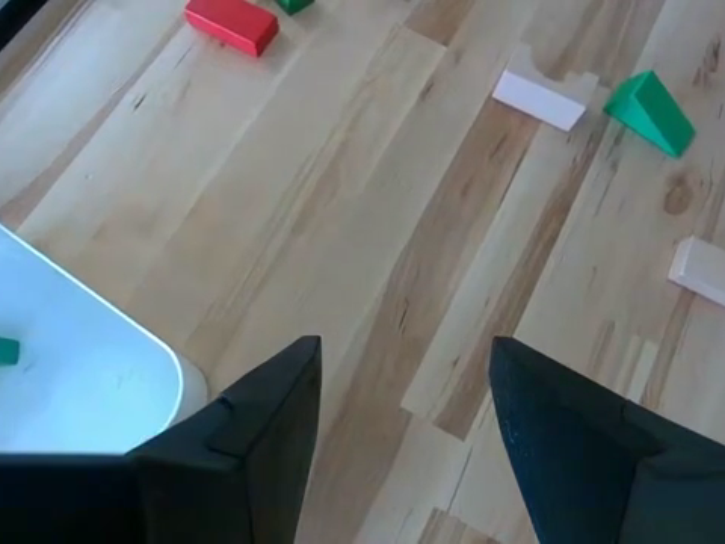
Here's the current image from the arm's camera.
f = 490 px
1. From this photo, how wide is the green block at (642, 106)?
around 3.3 cm
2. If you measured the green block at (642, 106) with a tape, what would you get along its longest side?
around 6.5 cm
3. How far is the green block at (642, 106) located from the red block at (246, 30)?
around 28.3 cm
